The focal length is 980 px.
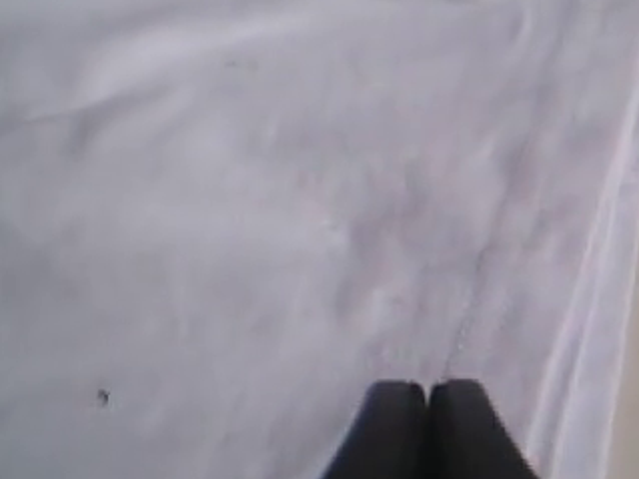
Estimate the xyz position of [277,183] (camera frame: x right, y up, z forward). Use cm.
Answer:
(-0.9, 1.3, 22.4)

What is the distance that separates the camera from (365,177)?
221 millimetres

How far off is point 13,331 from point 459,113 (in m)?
0.109

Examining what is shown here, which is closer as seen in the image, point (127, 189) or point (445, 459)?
point (445, 459)

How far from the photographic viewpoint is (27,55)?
23.6 centimetres

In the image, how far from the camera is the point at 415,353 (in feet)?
0.683

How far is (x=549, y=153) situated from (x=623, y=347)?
0.147 ft

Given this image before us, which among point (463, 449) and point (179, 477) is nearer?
point (463, 449)

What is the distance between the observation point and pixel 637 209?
0.683ft

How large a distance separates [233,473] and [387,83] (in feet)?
0.298

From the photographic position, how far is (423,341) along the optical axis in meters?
0.209

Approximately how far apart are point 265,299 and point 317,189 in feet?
0.089

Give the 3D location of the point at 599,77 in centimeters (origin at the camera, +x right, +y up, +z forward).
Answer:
(6.3, 3.6, 21.4)

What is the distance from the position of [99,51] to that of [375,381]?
0.099 m

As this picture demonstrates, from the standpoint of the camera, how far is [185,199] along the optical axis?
22.6 centimetres

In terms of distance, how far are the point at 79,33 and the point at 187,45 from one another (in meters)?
0.025

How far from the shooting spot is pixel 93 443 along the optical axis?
8.50 inches

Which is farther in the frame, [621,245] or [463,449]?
[621,245]

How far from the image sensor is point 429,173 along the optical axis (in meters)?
0.218

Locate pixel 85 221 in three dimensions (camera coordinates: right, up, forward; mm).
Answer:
(-52, 4, 227)

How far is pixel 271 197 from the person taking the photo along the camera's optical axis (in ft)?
0.733
